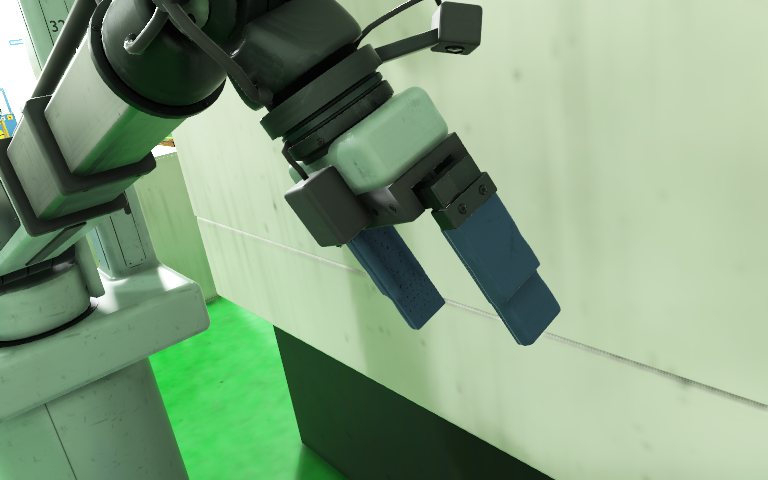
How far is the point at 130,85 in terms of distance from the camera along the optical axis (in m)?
0.337

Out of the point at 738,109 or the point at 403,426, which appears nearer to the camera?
the point at 738,109

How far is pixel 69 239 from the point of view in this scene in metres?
0.712

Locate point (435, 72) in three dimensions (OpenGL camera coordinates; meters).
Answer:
(0.067, 0.217, -0.756)

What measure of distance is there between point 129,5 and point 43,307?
67.3cm

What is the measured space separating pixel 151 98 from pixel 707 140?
0.469m

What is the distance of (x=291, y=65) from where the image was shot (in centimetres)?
26.5

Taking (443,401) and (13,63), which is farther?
(13,63)

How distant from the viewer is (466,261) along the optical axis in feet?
0.904

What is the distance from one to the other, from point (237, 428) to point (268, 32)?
77.08 inches

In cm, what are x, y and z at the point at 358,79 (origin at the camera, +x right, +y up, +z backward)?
(-1.2, 7.6, -27.4)

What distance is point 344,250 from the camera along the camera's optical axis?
1079 millimetres

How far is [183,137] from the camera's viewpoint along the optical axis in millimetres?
1503

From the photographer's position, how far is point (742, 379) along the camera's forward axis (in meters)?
0.579

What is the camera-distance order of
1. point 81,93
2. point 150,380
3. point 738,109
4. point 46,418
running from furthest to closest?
point 150,380
point 46,418
point 738,109
point 81,93

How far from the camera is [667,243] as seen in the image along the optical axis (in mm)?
591

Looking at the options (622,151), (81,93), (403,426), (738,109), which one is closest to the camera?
(81,93)

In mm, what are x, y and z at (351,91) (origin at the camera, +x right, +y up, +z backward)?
(-15, 71, -277)

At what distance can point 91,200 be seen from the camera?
54.9 centimetres

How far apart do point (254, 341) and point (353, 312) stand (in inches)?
62.82

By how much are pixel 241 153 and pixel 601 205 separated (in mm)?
856

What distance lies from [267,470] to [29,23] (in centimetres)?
139.1
